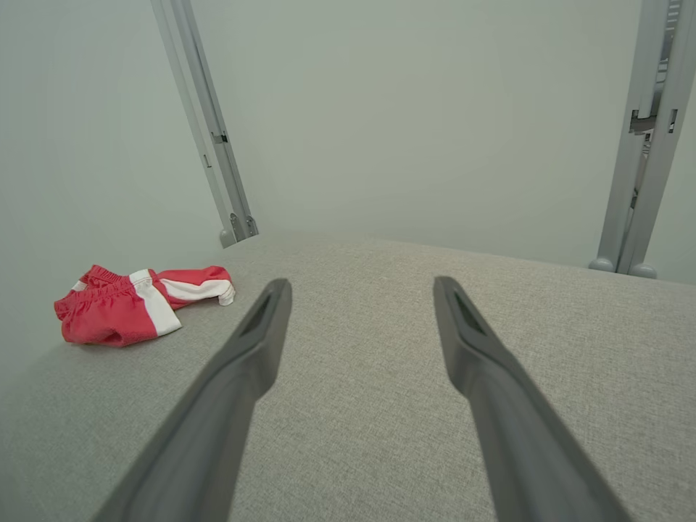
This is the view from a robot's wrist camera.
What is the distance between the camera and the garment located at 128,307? 426 mm
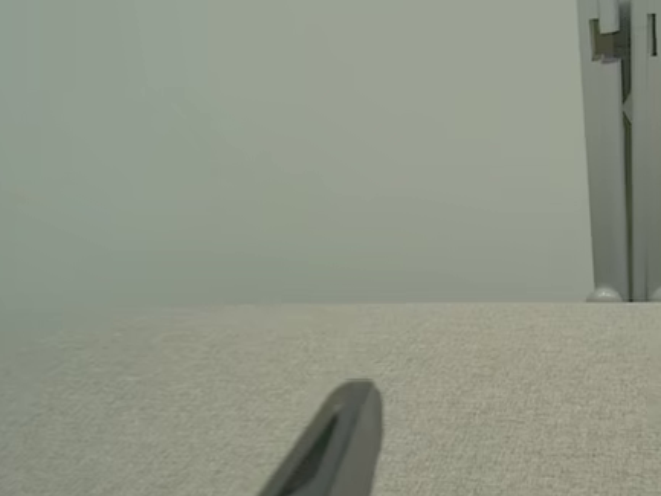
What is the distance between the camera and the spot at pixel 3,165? 987 mm
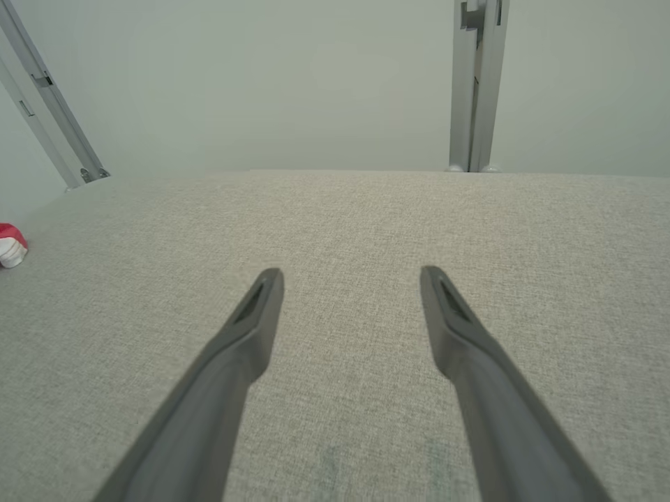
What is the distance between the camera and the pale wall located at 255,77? 683 mm
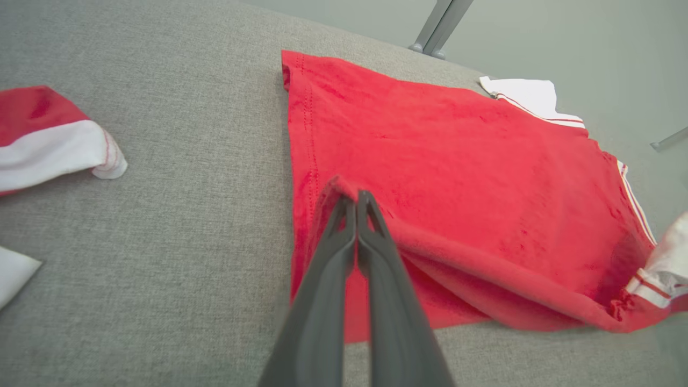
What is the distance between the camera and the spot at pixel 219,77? 211 mm
